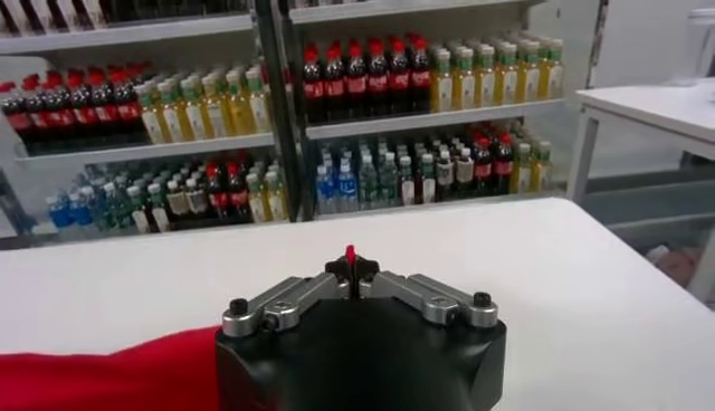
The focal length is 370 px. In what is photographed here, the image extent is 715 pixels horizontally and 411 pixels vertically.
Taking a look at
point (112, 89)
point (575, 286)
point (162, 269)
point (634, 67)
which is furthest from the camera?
point (634, 67)

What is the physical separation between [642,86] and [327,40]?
104.8 centimetres

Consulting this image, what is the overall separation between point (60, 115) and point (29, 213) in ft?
1.818

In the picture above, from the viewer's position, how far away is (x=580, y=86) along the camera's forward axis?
46.39 inches

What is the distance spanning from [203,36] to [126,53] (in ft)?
1.008

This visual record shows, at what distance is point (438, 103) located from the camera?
4.091 ft

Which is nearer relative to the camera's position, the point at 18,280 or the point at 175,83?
the point at 18,280

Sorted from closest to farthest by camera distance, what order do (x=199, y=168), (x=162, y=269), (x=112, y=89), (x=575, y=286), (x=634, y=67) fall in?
(x=575, y=286) < (x=162, y=269) < (x=112, y=89) < (x=199, y=168) < (x=634, y=67)

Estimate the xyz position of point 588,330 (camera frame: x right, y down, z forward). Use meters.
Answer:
(0.192, 0.102, 0.311)

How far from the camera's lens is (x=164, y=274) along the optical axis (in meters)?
0.438

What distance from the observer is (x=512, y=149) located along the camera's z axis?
1.327 m

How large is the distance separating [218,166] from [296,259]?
3.425ft

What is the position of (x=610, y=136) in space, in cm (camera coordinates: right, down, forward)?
(137.1, -40.3, 202.4)

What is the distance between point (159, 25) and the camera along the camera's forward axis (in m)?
1.083

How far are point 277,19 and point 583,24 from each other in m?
0.929

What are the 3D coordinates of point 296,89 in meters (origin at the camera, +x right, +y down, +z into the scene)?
(-0.216, -0.398, 1.229)

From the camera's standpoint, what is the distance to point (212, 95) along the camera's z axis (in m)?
1.209

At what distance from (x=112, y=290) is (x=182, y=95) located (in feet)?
3.300

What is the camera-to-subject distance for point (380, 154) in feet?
4.444

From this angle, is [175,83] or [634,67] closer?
[175,83]

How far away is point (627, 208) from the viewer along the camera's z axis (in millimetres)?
1967

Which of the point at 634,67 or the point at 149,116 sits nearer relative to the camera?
the point at 149,116

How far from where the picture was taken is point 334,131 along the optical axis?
123.9 centimetres
